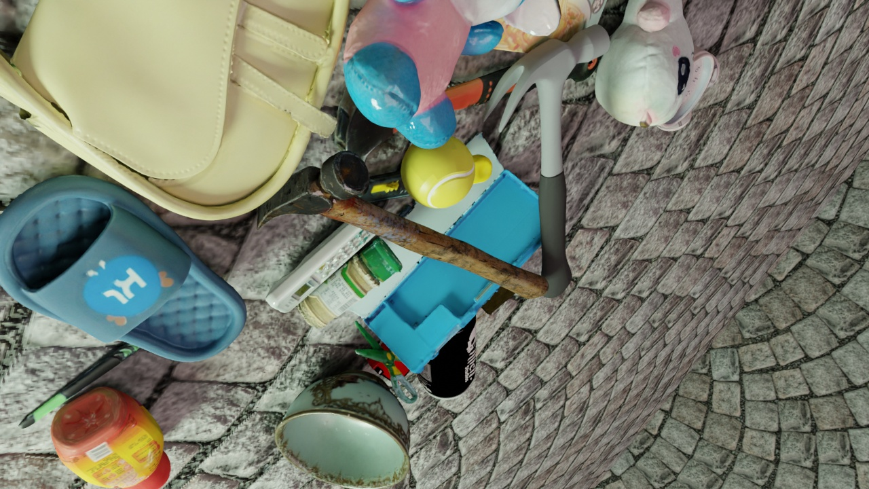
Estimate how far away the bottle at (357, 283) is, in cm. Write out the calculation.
Edge pixels: (303, 317), (392, 251)
True size across the view ≈ 11.2 cm
Size in the image = √((392 - 303)² + (317 - 251)²) = 111 px
Focal length ≈ 620 px
Depth = focal length × true size / size in the image = 620 × 11.2 / 111 = 62.6 cm
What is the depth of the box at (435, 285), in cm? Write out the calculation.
Edge pixels: (520, 179), (374, 333)
True size across the view ≈ 23.2 cm
Size in the image = √((520 - 374)² + (333 - 179)²) = 212 px
Depth = focal length × true size / size in the image = 620 × 23.2 / 212 = 67.8 cm
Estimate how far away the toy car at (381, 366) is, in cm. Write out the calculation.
Edge pixels: (379, 342), (408, 373)
True size across the view ≈ 5.6 cm
Size in the image = √((408 - 379)² + (373 - 342)²) = 42 px
Depth = focal length × true size / size in the image = 620 × 5.6 / 42 = 82.7 cm
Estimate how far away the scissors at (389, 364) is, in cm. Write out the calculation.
Edge pixels: (356, 327), (416, 391)
True size across the view ≈ 10.3 cm
Size in the image = √((416 - 356)² + (391 - 327)²) = 88 px
Depth = focal length × true size / size in the image = 620 × 10.3 / 88 = 72.6 cm
